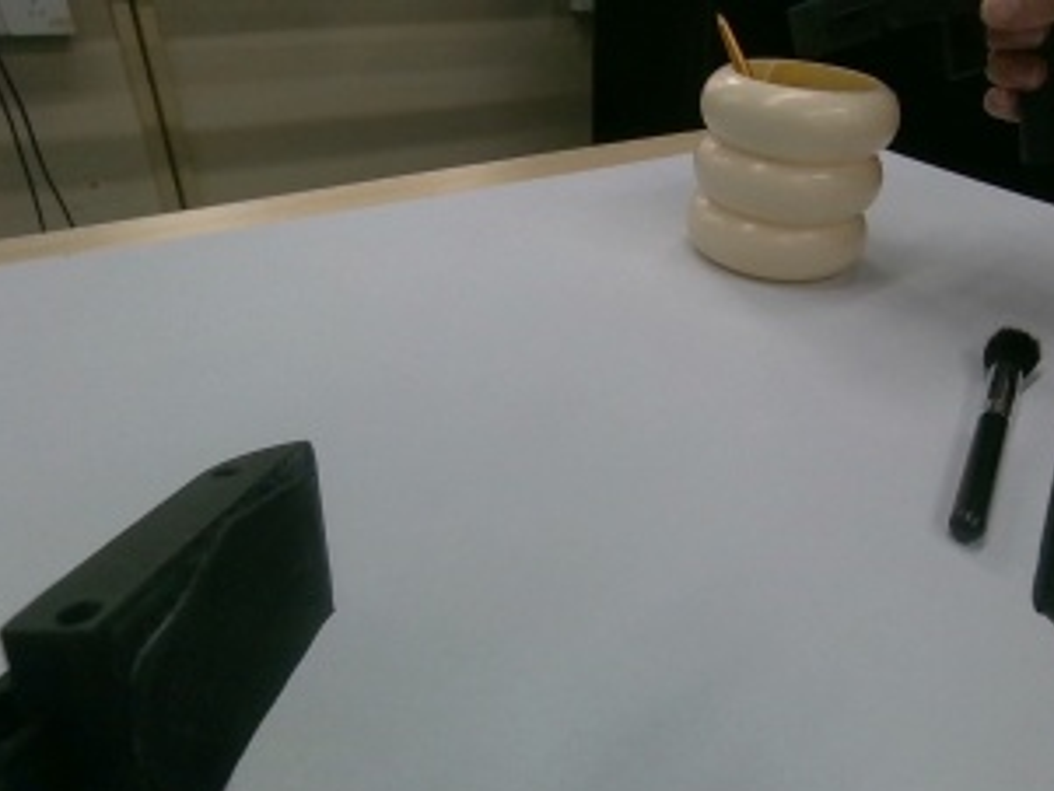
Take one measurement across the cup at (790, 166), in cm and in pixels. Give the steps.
Physical size ≈ 9.6 cm
Opposite edges: (702, 140), (877, 192)
Size in the image = sqrt((877 - 702)^2 + (192 - 140)^2) = 183 px
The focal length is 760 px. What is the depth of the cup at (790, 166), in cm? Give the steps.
Distance = focal length * physical size / size in the image = 760 * 9.6 / 183 = 39.9 cm
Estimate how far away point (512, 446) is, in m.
0.282
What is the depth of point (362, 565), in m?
0.229
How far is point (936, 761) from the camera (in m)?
0.191
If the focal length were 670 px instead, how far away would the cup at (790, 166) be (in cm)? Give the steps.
Distance = focal length * physical size / size in the image = 670 * 9.6 / 183 = 35.1 cm
